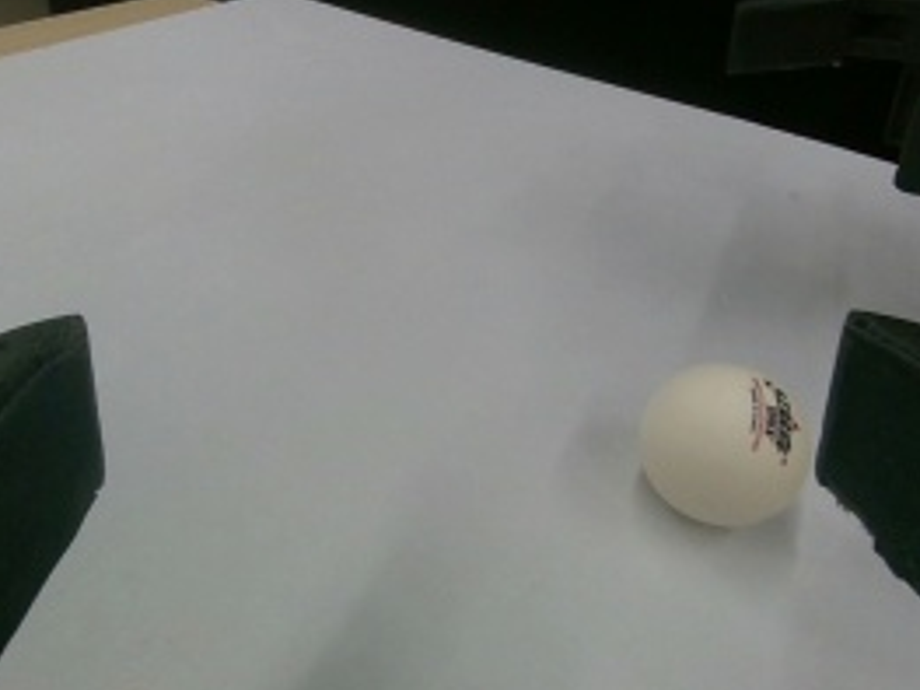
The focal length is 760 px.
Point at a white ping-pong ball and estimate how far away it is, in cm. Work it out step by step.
Position in the image: (722, 439)
Edge pixels: (725, 366), (725, 527)
Size in pixels = 527 − 366 = 161 px
Actual size ≈ 3.9 cm
Distance = focal length × actual size / size in pixels = 760 × 3.9 / 161 = 18.4 cm
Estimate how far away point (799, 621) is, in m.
0.178
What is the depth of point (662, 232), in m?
0.326
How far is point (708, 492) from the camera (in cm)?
17.9
